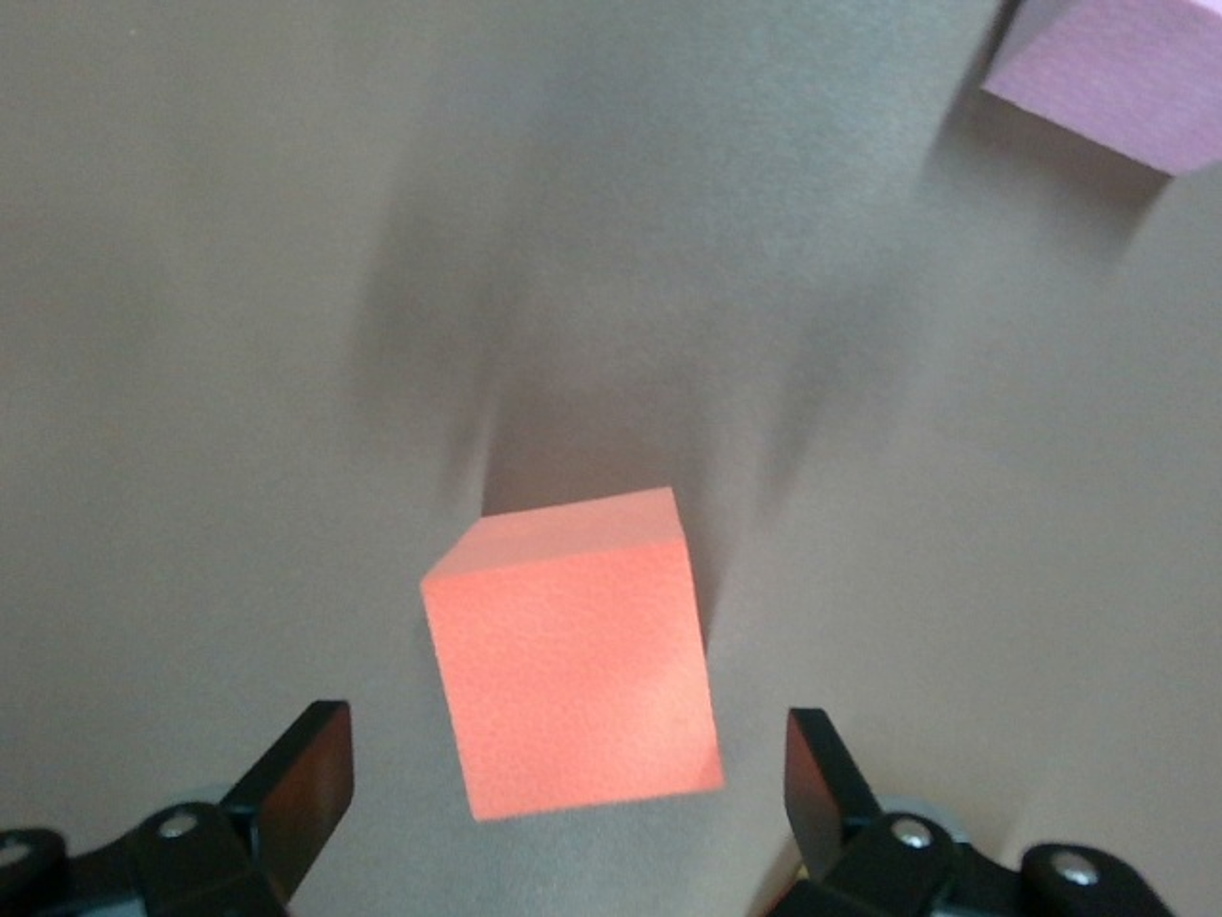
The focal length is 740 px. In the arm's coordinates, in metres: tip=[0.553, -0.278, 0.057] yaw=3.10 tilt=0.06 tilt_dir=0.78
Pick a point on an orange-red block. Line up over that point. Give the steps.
Orange-red block: pixel (575, 658)
Spot straight below the gripper: (572, 735)
Offset right in the image: about 0.001 m
Offset up in the image: about 0.019 m
Image right, in the arm's axes = (cos(yaw), sin(yaw)) = (cos(3.10), sin(3.10)) = (-0.999, 0.042)
Image up, in the arm's axes = (-sin(yaw), cos(yaw)) = (-0.042, -0.999)
Move = offset right * image right + offset up * image up = 0.001 * (-0.999, 0.042) + 0.019 * (-0.042, -0.999) = (-0.002, -0.019) m
New position = tip + move = (0.553, -0.278) + (-0.002, -0.019) = (0.551, -0.297) m
Distance to move = sqrt((-0.002)^2 + (-0.019)^2) = 0.019 m
Lined up already (within 0.02 m)? 0.019 < 0.02, so yes
